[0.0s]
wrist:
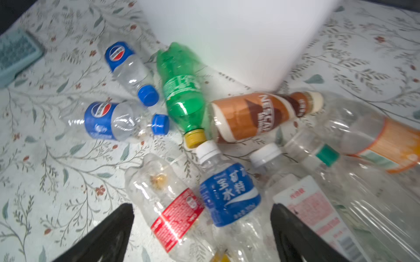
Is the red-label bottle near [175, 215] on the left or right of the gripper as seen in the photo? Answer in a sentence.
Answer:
From the hand's current position, the red-label bottle near [175, 215] is to the left.
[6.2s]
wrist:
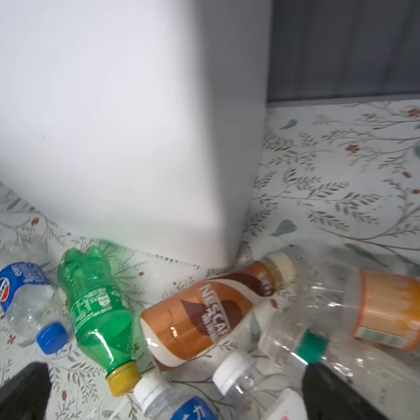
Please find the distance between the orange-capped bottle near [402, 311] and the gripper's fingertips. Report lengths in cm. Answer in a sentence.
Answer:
The straight-line distance between the gripper tips and the orange-capped bottle near [402, 311] is 20.2 cm.
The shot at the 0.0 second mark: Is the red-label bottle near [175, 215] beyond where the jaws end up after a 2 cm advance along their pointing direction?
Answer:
yes
